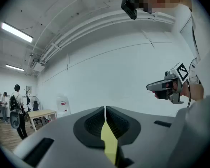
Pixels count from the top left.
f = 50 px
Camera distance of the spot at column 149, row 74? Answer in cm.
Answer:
approximately 89.7cm
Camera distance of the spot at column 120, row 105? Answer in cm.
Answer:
approximately 100.0cm
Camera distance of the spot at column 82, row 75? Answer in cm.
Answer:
approximately 129.9cm
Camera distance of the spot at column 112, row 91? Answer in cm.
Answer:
approximately 107.1cm
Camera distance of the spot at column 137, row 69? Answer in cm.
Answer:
approximately 97.7cm
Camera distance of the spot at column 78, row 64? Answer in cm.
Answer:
approximately 136.9cm
